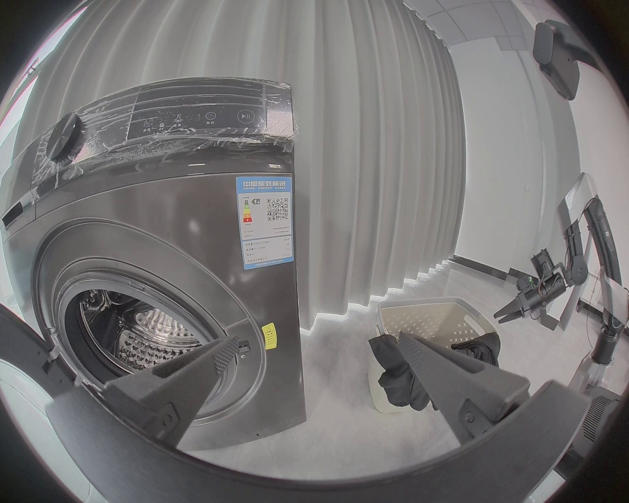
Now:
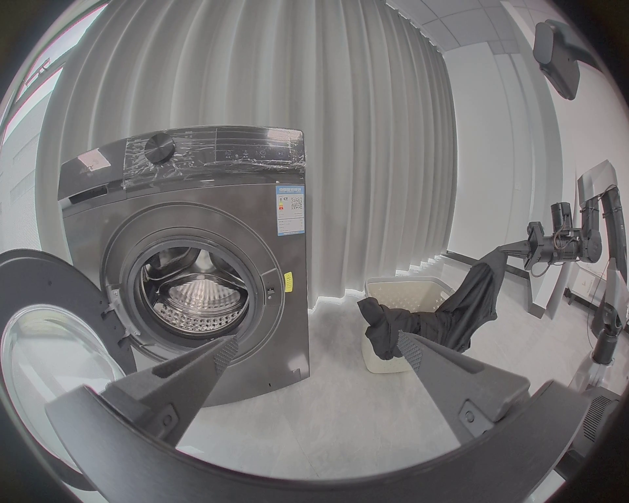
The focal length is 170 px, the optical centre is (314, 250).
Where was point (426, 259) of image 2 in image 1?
[434, 265]
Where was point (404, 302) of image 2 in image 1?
[420, 327]
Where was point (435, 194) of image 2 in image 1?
[445, 195]
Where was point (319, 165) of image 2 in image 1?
[319, 157]
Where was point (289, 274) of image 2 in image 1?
[270, 326]
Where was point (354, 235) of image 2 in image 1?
[360, 243]
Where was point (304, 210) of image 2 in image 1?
[291, 220]
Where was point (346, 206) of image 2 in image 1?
[351, 208]
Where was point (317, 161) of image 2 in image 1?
[315, 155]
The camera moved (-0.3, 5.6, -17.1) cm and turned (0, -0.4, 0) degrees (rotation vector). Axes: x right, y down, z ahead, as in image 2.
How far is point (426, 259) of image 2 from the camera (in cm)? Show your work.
Same point in image 1: (434, 265)
Lens distortion: too large to triangulate
Estimated depth ≈ 166.9 cm
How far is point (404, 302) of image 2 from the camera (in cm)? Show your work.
Same point in image 1: (420, 327)
Lens distortion: too large to triangulate
Estimated depth ≈ 73.8 cm
